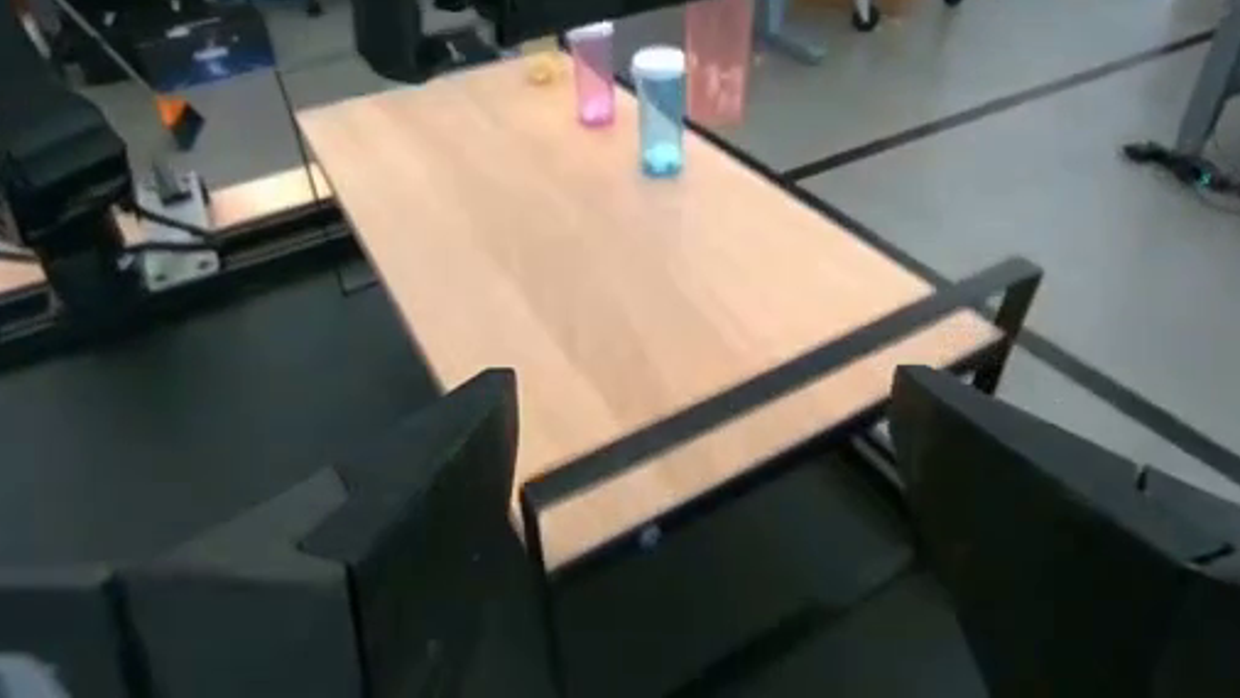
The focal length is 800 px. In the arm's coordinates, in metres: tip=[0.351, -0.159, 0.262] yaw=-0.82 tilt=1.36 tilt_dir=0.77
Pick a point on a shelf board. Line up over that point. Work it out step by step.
Shelf board: pixel (574, 246)
Spot straight below the gripper: below the picture
Gap right in the picture: about -0.044 m
Gap up in the picture: about 0.236 m
Picture right, in the arm's axes = (cos(yaw), sin(yaw)) = (cos(-0.82), sin(-0.82)) = (0.682, -0.731)
Picture up, in the arm's axes = (-sin(yaw), cos(yaw)) = (0.731, 0.682)
Move = gap right * picture right + gap up * picture up = -0.044 * (0.682, -0.731) + 0.236 * (0.731, 0.682) = (0.143, 0.193) m
New position = tip + move = (0.351, -0.159) + (0.143, 0.193) = (0.494, 0.034) m
Distance to move = sqrt(0.143^2 + 0.193^2) = 0.240 m
Lined up already (within 0.02 m)? 0.240 >= 0.02, so no
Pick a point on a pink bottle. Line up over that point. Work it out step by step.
Pink bottle: pixel (591, 74)
Spot straight below the gripper: below the picture
Gap right in the picture: about -0.038 m
Gap up in the picture: about 0.370 m
Picture right, in the arm's axes = (cos(yaw), sin(yaw)) = (cos(-0.82), sin(-0.82)) = (0.682, -0.731)
Picture up, in the arm's axes = (-sin(yaw), cos(yaw)) = (0.731, 0.682)
Move = gap right * picture right + gap up * picture up = -0.038 * (0.682, -0.731) + 0.370 * (0.731, 0.682) = (0.245, 0.280) m
New position = tip + move = (0.351, -0.159) + (0.245, 0.280) = (0.596, 0.121) m
Distance to move = sqrt(0.245^2 + 0.280^2) = 0.372 m
Lined up already (within 0.02 m)? 0.372 >= 0.02, so no
